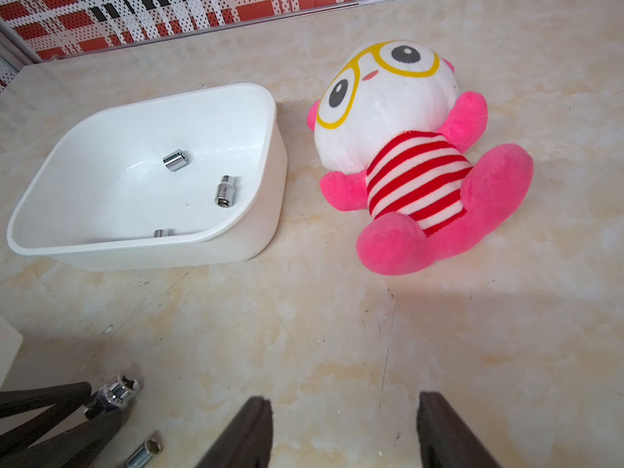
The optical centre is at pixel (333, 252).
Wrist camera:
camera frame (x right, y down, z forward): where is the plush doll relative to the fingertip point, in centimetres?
(3.9, -13.1, 11.4)
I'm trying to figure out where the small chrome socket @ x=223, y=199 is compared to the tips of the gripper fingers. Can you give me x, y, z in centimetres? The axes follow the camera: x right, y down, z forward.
(-11.8, -9.7, 21.1)
